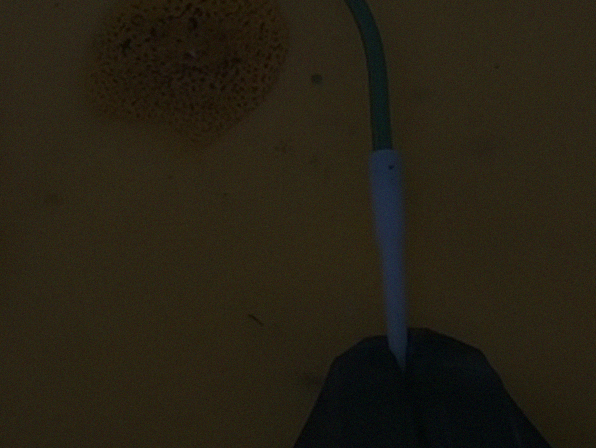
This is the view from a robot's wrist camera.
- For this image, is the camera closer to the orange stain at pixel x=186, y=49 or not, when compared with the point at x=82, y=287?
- no
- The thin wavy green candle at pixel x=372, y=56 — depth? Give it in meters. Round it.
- 0.13 m
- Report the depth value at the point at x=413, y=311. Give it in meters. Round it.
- 0.11 m
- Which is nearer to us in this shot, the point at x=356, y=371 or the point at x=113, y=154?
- the point at x=356, y=371
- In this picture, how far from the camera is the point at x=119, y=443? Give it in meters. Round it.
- 0.10 m
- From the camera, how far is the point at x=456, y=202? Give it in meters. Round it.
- 0.11 m
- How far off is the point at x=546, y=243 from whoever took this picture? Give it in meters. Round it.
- 0.11 m
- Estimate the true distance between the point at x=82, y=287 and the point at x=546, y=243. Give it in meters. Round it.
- 0.07 m
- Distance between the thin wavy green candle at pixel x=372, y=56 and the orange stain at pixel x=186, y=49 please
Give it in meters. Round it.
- 0.04 m
